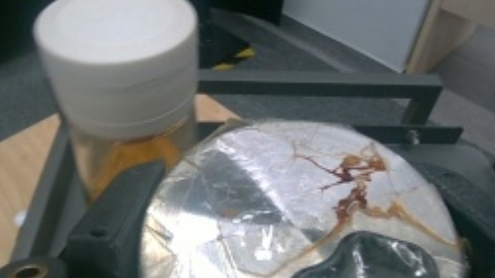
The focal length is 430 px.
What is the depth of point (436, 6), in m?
1.425
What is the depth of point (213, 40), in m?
1.808
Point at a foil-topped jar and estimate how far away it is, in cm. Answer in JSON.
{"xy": [302, 265], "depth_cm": 5.9}
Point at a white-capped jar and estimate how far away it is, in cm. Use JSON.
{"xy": [117, 28], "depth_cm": 14.8}
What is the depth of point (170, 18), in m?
0.154
